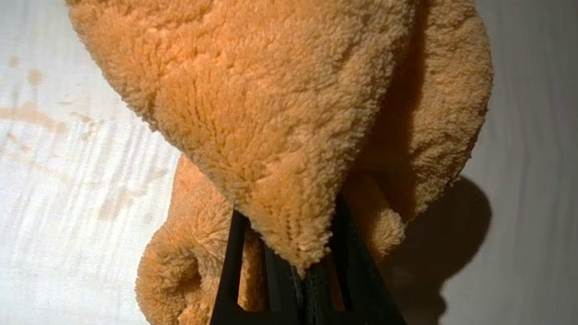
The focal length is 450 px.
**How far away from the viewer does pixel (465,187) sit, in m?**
The camera is 0.318 meters from pixel (465,187).

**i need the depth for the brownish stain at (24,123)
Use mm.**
It's roughly 388 millimeters from the lens.

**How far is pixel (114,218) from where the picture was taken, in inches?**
The depth is 13.8 inches.

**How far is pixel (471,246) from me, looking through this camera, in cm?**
30.8 centimeters from the camera.

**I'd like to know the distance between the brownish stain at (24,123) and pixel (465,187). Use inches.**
Best guess: 14.6 inches.

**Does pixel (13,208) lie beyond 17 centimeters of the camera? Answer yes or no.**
Yes.

